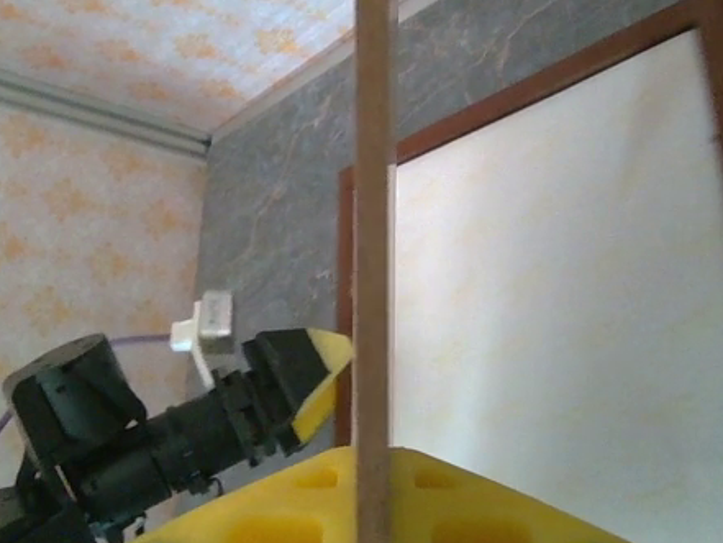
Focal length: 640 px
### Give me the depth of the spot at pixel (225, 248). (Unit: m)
0.78 m.

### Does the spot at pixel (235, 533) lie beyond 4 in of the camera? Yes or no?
No.

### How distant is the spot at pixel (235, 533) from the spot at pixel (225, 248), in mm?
728 mm.

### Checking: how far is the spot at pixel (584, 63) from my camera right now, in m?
0.40 m.

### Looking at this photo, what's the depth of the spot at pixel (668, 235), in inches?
13 in.

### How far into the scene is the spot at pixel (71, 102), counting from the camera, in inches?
32 in.

